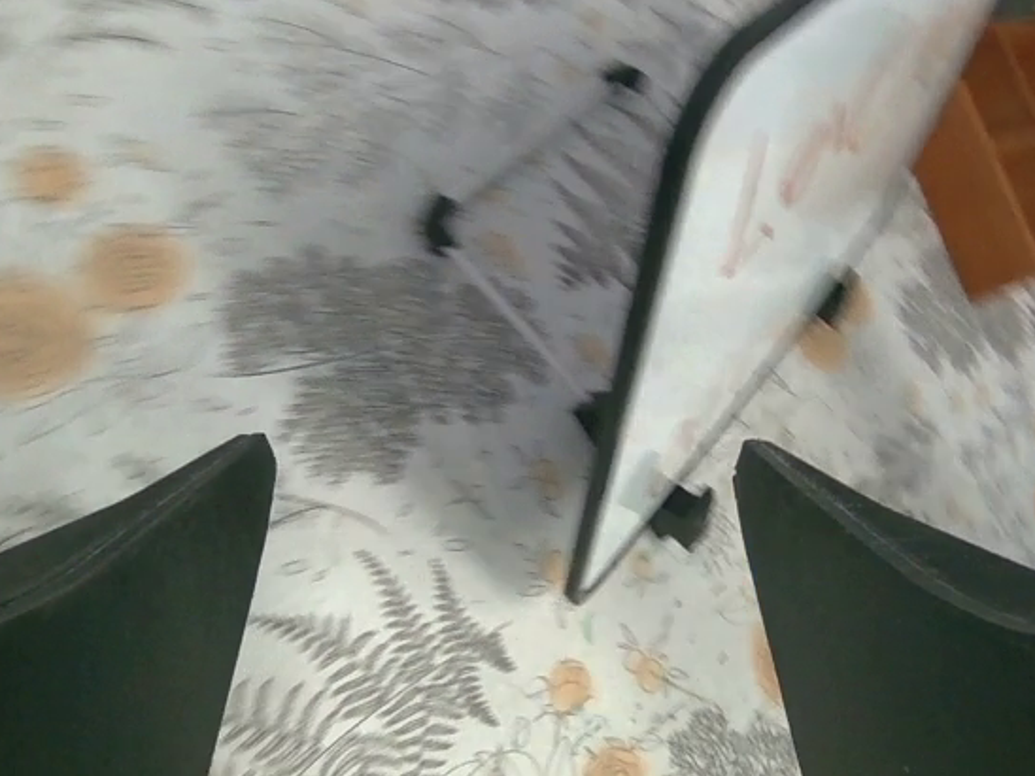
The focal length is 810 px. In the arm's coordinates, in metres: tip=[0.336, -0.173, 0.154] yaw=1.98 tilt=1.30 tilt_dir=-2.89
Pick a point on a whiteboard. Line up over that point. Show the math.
Whiteboard: pixel (835, 50)
Spot straight below the gripper: (294, 550)
Offset right in the picture: about 0.061 m
Offset up in the picture: about 0.092 m
Picture right, in the arm's axes = (cos(yaw), sin(yaw)) = (cos(1.98), sin(1.98)) = (-0.398, 0.917)
Picture up, in the arm's axes = (-sin(yaw), cos(yaw)) = (-0.917, -0.398)
Move = offset right * picture right + offset up * picture up = 0.061 * (-0.398, 0.917) + 0.092 * (-0.917, -0.398) = (-0.109, 0.019) m
Target = tip + move = (0.336, -0.173) + (-0.109, 0.019) = (0.227, -0.154) m
Length of the move = sqrt((-0.109)^2 + 0.019^2) = 0.111 m
Lined up before moving (within 0.02 m)? 0.111 >= 0.02, so no
